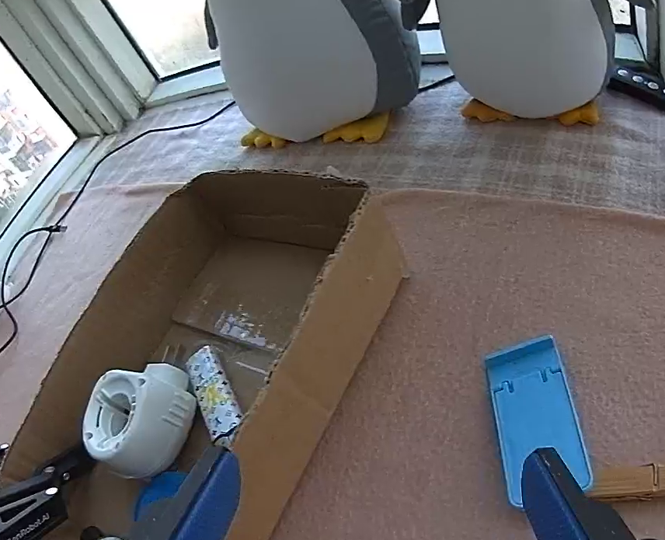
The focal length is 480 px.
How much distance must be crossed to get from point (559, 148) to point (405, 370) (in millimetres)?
189

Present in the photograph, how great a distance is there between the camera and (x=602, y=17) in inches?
9.80

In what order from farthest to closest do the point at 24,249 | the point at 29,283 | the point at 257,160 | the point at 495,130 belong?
1. the point at 24,249
2. the point at 29,283
3. the point at 257,160
4. the point at 495,130

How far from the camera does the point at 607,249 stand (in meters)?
0.234

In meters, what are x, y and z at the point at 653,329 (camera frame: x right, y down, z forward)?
(0.157, 0.025, 0.196)

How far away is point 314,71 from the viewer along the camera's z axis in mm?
354

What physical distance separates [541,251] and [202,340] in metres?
0.218

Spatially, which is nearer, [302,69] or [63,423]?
[63,423]

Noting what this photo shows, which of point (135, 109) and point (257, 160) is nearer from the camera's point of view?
point (257, 160)

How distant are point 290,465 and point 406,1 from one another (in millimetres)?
302

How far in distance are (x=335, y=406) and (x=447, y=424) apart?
57mm

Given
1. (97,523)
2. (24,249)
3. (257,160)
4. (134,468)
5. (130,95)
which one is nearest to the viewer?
(134,468)

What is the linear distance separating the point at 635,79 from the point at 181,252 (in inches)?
14.47

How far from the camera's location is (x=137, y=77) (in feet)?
2.110

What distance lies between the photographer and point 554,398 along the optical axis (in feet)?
0.624

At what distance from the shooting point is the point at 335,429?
236 mm

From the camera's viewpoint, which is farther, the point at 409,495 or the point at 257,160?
the point at 257,160

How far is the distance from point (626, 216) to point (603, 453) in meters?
0.139

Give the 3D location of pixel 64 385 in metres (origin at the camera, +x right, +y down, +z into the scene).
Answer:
(-0.180, 0.070, 0.276)

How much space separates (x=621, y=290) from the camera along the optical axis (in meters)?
0.217

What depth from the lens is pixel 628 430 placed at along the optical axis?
174mm

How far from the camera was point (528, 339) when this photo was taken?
0.223 m

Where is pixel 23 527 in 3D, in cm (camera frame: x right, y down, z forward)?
(-16.9, 12.7, 18.9)
